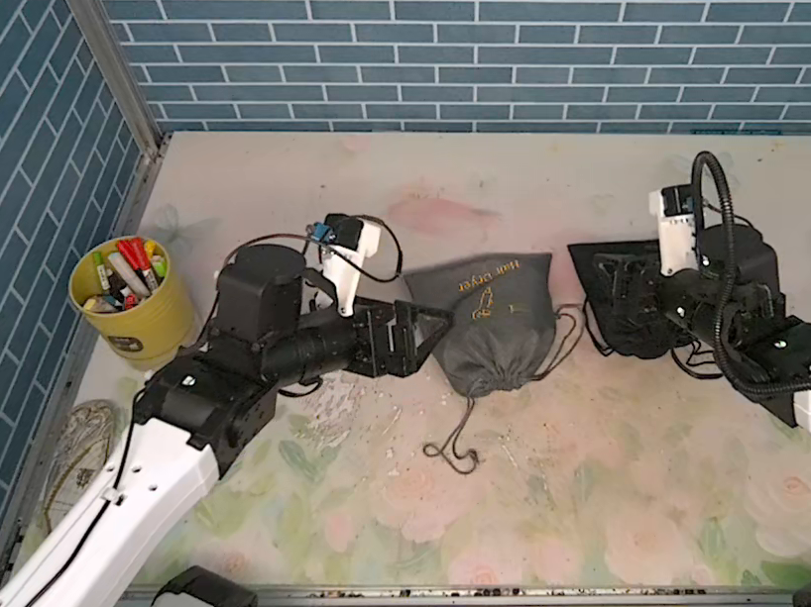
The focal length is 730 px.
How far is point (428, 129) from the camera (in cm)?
125.8
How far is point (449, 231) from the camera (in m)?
1.11
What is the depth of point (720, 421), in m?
0.93
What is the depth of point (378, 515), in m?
0.85
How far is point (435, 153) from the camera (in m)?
1.23
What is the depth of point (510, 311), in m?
0.93
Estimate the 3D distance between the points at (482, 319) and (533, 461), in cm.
18.3
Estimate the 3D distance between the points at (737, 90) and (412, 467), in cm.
78.7
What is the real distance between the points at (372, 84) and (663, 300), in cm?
64.1
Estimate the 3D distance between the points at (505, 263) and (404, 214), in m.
0.21
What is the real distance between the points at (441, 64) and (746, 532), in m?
0.77
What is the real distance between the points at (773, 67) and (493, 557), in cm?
84.1
